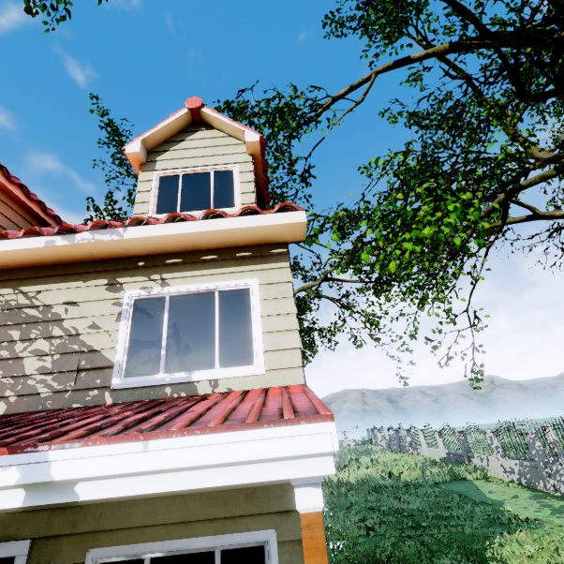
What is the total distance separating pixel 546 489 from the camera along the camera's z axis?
44.2ft

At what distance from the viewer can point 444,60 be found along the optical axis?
20.3 meters

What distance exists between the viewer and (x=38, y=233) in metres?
4.70

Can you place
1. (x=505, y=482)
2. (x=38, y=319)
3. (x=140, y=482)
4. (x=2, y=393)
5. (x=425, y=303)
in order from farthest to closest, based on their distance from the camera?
(x=505, y=482) > (x=425, y=303) > (x=38, y=319) > (x=2, y=393) > (x=140, y=482)

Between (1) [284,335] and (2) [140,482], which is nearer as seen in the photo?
(2) [140,482]

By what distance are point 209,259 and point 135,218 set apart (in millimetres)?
1210

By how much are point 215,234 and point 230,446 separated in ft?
10.5

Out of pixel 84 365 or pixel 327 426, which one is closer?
pixel 327 426

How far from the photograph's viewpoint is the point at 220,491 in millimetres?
3394

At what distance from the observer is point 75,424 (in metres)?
2.50

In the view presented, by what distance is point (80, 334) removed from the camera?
420 centimetres

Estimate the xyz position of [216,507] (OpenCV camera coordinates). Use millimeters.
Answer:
(-722, 2477, 3323)

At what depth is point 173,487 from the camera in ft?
5.77

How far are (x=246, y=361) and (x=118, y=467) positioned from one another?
2.35m

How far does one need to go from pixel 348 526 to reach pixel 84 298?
37.3ft

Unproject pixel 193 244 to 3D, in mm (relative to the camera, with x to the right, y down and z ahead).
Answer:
(-1371, -589, 4591)

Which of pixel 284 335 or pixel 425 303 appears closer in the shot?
pixel 284 335

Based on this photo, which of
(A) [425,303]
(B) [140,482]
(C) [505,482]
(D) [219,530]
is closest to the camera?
(B) [140,482]

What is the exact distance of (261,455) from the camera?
69.6 inches

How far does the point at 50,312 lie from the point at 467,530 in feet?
41.6

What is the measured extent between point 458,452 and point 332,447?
78.1ft

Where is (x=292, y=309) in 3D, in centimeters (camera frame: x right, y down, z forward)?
(15, 39, 430)

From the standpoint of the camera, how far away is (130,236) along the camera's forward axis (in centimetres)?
431
